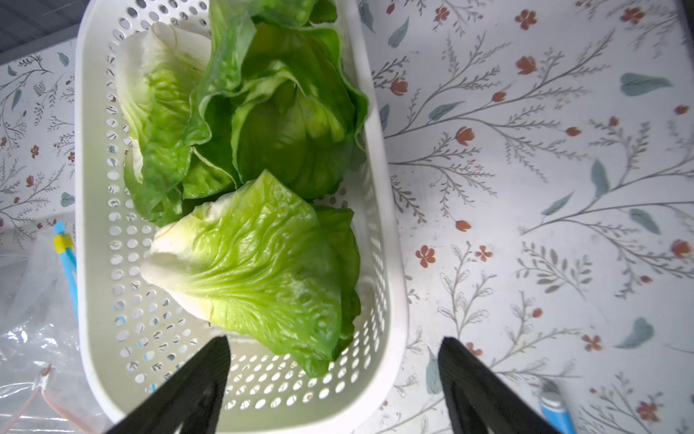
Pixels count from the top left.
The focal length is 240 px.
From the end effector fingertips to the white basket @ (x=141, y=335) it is 209mm.
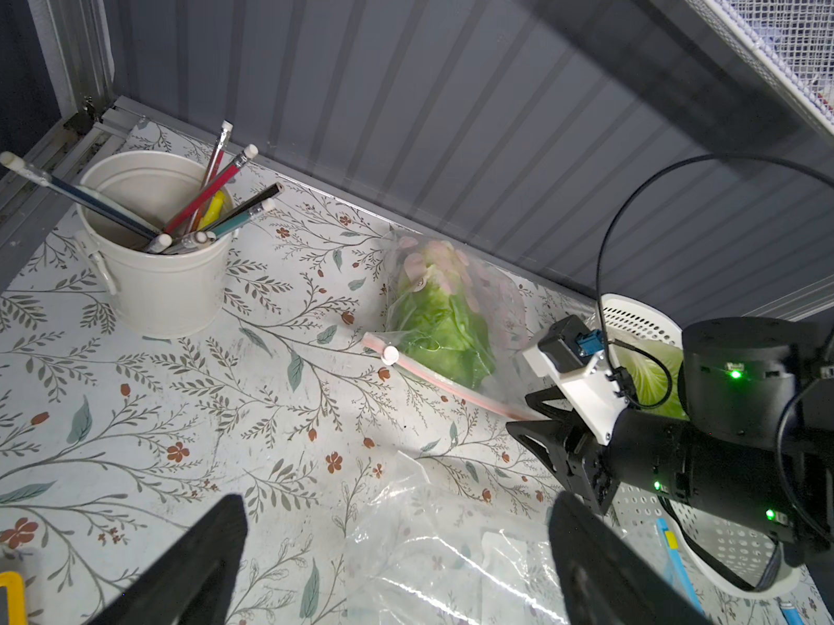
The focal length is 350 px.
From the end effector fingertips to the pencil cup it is 246mm.
